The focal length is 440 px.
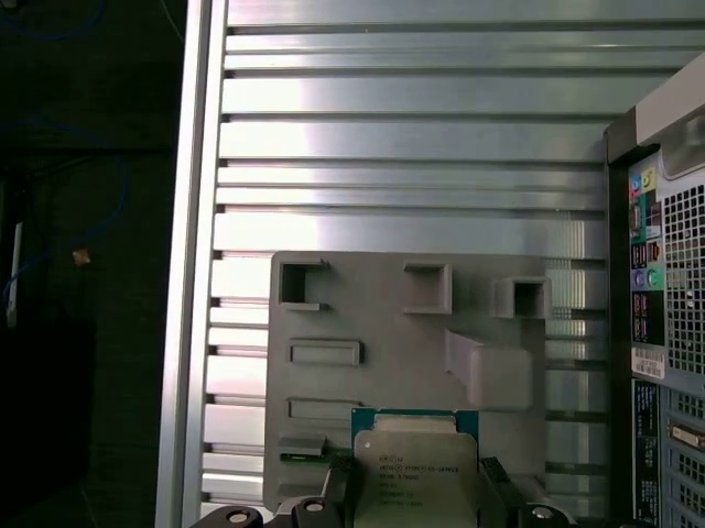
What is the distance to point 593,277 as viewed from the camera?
341mm

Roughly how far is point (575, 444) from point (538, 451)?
0.100 feet

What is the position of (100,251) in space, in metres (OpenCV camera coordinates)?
(-0.723, -0.051, 1.240)

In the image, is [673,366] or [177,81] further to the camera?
[177,81]

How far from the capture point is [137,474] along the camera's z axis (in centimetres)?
118.4

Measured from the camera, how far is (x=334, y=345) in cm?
33.7

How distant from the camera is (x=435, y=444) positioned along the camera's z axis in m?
0.135

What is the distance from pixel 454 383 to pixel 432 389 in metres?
0.018

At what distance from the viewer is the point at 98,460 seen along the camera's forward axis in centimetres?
119.4

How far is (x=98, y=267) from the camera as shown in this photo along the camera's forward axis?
1.237 m

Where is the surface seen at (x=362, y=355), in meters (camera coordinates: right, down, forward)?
(0.008, 0.068, 0.344)

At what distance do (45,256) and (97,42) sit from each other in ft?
2.172

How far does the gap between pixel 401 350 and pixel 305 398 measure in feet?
0.278

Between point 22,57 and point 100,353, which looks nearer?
point 100,353

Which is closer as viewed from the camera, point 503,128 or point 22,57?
point 503,128

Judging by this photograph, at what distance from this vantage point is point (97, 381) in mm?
1211

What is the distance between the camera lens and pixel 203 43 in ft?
1.252
